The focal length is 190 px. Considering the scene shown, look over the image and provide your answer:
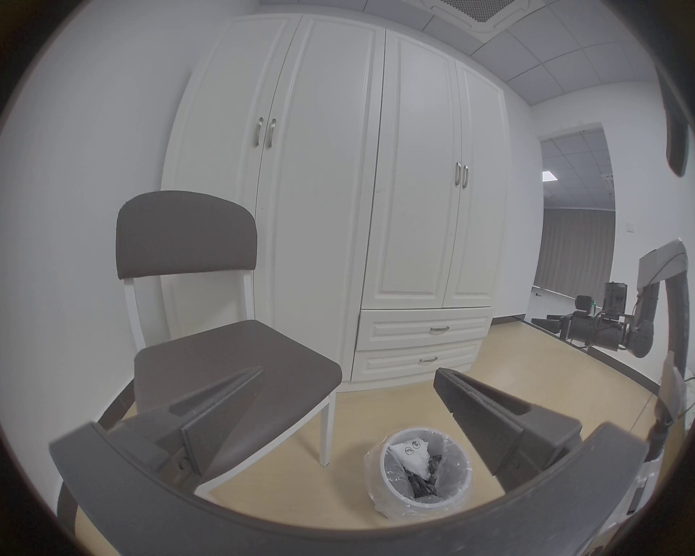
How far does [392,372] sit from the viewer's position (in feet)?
2.762

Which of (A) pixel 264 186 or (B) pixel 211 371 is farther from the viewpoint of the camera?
(A) pixel 264 186

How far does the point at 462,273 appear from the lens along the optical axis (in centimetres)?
79.8

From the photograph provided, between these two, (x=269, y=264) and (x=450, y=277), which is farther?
(x=450, y=277)

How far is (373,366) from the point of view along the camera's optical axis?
0.809 meters

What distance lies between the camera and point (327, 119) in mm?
538

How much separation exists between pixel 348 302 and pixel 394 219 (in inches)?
14.08

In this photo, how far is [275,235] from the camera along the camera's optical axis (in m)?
0.602

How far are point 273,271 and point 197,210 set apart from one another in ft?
1.024

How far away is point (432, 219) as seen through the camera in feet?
2.315

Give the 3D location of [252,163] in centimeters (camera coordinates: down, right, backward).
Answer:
(-38.7, -31.6, -52.7)

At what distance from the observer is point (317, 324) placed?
2.320ft

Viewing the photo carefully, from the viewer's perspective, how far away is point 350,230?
2.132 ft

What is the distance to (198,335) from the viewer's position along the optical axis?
0.402m

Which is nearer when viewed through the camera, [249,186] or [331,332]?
[249,186]

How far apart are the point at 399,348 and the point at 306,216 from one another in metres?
0.676

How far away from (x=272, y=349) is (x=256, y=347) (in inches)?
1.55

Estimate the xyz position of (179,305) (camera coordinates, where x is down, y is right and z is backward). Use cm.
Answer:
(10.3, -64.4, -57.0)

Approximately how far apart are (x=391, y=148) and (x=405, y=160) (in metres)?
0.068

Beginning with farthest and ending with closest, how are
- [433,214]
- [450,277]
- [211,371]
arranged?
[450,277] → [433,214] → [211,371]

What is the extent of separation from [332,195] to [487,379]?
4.340 ft

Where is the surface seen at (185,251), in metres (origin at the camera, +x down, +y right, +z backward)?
(-0.068, -0.394, -0.367)

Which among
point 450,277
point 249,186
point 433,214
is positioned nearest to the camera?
point 249,186
